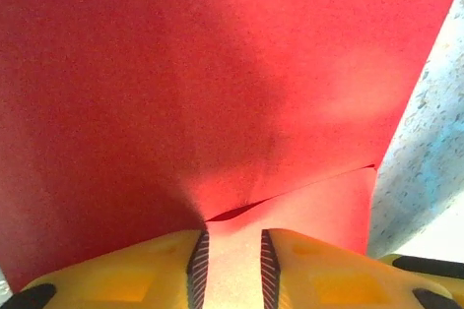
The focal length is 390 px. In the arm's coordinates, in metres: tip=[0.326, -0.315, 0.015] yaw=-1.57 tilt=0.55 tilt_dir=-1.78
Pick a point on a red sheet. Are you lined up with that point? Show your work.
Red sheet: pixel (154, 51)
Spot straight below the gripper: (227, 237)
Gap right in the image ≈ -0.013 m
Gap up in the image ≈ 0.054 m
Image right, in the arm's axes = (cos(yaw), sin(yaw)) = (cos(-1.57), sin(-1.57)) = (0.001, -1.000)
Image up, in the arm's axes = (-sin(yaw), cos(yaw)) = (1.000, 0.001)
Move = gap right × image right + gap up × image up = -0.013 × (0.001, -1.000) + 0.054 × (1.000, 0.001) = (0.054, 0.013) m
New position = tip + move = (0.326, -0.315) + (0.054, 0.013) = (0.380, -0.302) m
Distance to move = √(0.054² + 0.013²) = 0.056 m
Lined up (within 0.02 m)? 0.056 ≥ 0.02, so no
